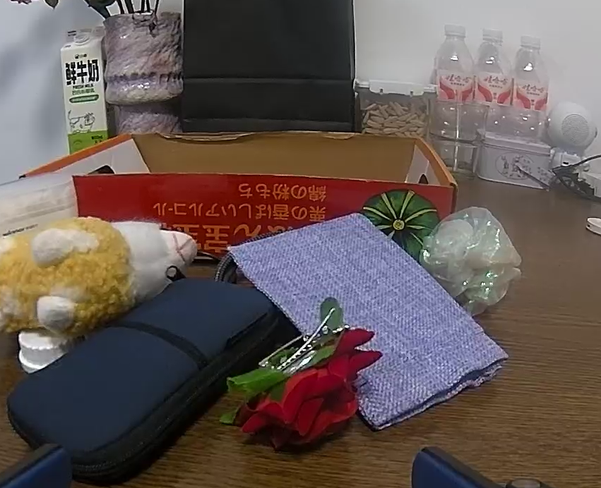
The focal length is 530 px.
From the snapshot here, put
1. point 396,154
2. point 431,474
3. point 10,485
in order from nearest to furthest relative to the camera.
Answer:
point 10,485, point 431,474, point 396,154

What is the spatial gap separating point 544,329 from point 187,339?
0.731ft

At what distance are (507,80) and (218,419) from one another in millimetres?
729

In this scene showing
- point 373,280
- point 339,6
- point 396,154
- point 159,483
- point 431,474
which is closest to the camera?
point 431,474

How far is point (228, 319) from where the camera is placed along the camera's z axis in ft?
0.811

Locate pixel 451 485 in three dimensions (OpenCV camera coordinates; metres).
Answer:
(0.036, 0.054, 0.108)

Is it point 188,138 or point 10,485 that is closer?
point 10,485

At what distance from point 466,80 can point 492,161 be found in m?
0.141

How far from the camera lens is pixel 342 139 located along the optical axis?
22.01 inches

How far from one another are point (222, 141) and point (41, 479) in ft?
1.669

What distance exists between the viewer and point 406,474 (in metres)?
0.192

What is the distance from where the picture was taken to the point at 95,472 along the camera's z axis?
0.557ft

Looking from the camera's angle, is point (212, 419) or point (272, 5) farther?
point (272, 5)

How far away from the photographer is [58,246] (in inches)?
9.01

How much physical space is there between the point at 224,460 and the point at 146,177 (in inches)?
8.85

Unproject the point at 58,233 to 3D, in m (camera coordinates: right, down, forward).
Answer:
(-0.114, -0.008, 0.232)

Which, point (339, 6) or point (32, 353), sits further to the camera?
point (339, 6)

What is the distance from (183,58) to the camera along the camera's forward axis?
0.755 m

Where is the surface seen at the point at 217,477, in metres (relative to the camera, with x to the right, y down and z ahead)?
(-0.032, 0.091, 0.189)

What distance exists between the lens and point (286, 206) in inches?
14.03

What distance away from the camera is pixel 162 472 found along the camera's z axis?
0.188 meters

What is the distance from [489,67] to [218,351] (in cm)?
71.4

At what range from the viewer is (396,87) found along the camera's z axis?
28.49 inches
